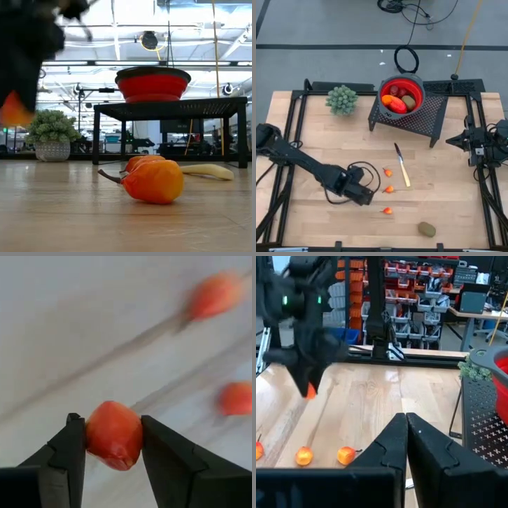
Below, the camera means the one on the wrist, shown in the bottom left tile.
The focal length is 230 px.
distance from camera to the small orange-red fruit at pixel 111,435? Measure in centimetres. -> 9.5
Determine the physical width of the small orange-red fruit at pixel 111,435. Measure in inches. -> 1.0
